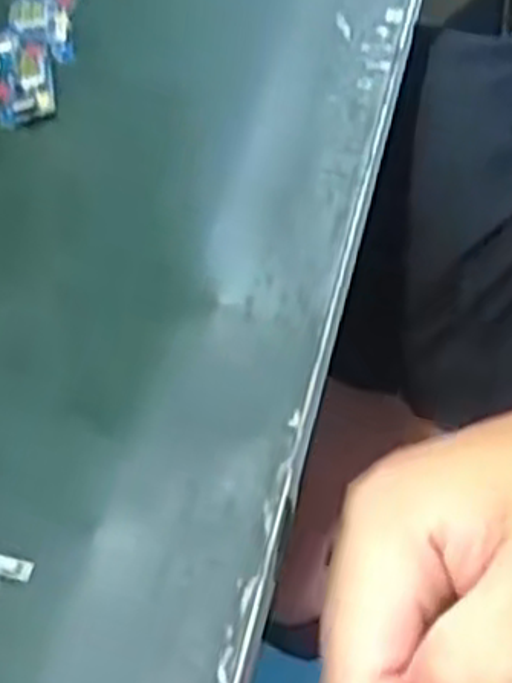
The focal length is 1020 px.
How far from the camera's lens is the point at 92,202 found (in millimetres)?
367

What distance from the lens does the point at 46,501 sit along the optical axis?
30.3cm

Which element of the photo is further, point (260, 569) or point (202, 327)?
point (202, 327)

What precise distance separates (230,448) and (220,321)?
4.6cm

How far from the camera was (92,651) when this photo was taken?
0.280 m

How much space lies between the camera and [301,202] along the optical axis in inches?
14.03

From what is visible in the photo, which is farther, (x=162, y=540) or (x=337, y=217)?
(x=337, y=217)

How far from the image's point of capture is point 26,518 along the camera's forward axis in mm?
300

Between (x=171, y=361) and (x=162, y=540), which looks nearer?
(x=162, y=540)

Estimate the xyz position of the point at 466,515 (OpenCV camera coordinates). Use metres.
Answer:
(0.052, 0.043, 0.253)

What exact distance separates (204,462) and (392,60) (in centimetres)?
18.5

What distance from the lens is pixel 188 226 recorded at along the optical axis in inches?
14.08

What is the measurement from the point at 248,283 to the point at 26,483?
0.092m

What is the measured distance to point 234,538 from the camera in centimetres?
29.3

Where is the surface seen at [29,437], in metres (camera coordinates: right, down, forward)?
(-0.067, 0.028, 0.318)

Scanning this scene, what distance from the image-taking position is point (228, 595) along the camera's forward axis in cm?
28.4

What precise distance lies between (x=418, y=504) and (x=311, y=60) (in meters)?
0.212

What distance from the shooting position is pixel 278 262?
34.2cm

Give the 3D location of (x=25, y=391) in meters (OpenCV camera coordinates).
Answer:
(-0.071, 0.015, 0.329)

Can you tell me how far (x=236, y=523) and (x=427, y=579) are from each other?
63 millimetres
